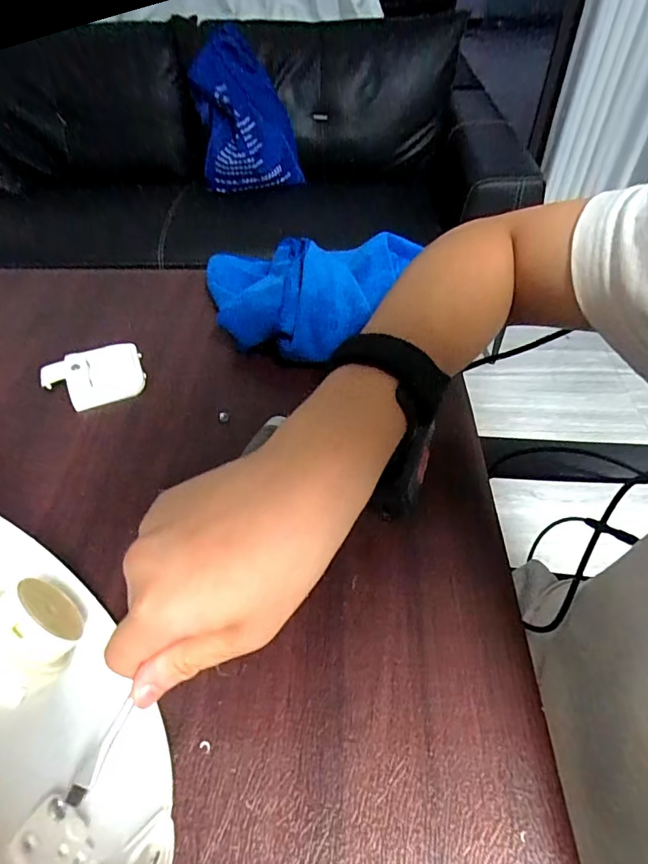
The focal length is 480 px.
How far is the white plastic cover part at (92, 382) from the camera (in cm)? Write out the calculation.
Opposite edges: (40, 386), (141, 361)
Actual size ≈ 9.1 cm
Apparent size = √((141 - 40)² + (386 - 361)²) = 104 px
Depth = focal length × actual size / apparent size = 480 × 9.1 / 104 = 42.0 cm
